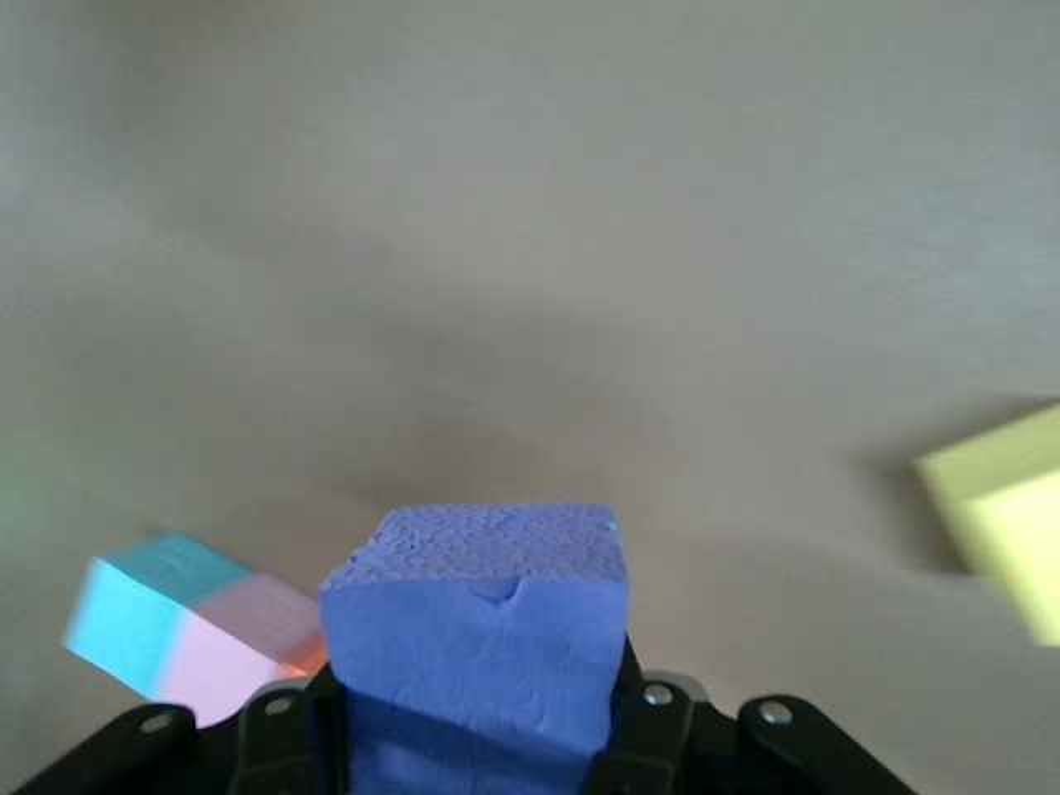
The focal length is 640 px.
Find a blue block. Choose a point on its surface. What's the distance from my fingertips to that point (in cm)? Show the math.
Where the fingertips would meet: pixel (491, 633), depth ≈ 16.4 cm
Blue block: pixel (476, 616), depth ≈ 11.3 cm
Ahead = object depth - fingertip depth = 11.3 - 16.4 = -5.1 cm
Right of the fingertips ≈ 0.1 cm
Down from the fingertips ≈ -2.1 cm
Distance = sqrt(ahead^2 + right^2 + down^2) = sqrt((-5.1)^2 + 0.1^2 + (-2.1)^2) = 5.5 cm
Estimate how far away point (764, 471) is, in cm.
29.7
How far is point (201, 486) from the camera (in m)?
0.388
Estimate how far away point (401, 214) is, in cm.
32.3
